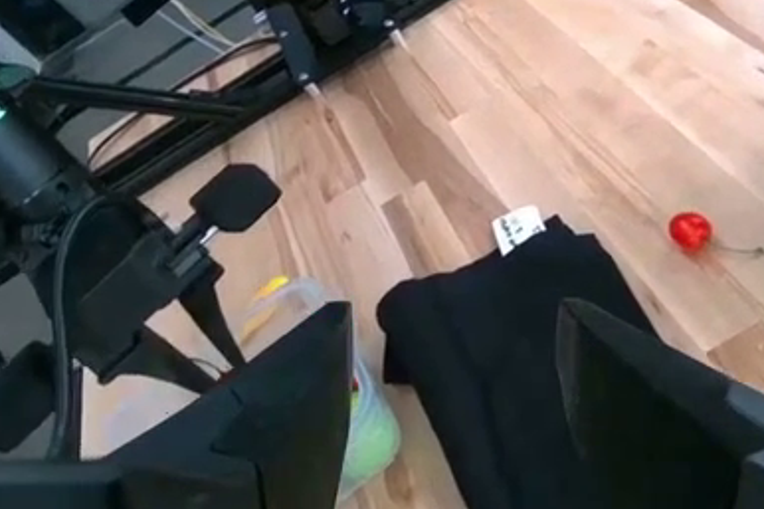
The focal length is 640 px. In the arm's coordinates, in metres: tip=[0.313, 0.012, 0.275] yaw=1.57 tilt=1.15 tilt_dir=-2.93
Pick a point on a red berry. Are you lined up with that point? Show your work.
Red berry: at (691, 228)
Going straight down, the gripper lands: below the image
Error right in the image: about 0.066 m
Error up in the image: about 0.207 m
Image right, in the arm's axes = (cos(yaw), sin(yaw)) = (cos(1.57), sin(1.57)) = (0.001, 1.000)
Image up, in the arm's axes = (-sin(yaw), cos(yaw)) = (-1.000, 0.001)
Move = error right * image right + error up * image up = 0.066 * (0.001, 1.000) + 0.207 * (-1.000, 0.001) = (-0.207, 0.066) m
New position = tip + move = (0.313, 0.012) + (-0.207, 0.066) = (0.106, 0.078) m
Length of the move = sqrt((-0.207)^2 + 0.066^2) = 0.217 m
Lined up (within 0.02 m)? 0.217 >= 0.02, so no
